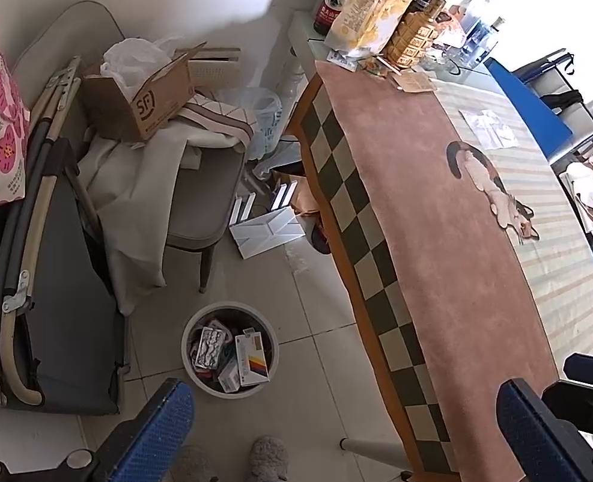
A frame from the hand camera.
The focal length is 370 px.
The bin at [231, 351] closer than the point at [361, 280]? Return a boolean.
false

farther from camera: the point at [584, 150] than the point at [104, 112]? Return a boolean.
true

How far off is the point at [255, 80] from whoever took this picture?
105.2 cm

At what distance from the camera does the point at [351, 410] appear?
113.4 cm

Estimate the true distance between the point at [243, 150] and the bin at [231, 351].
50.5 cm

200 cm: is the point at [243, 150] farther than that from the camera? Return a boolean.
false

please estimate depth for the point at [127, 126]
66.9 cm

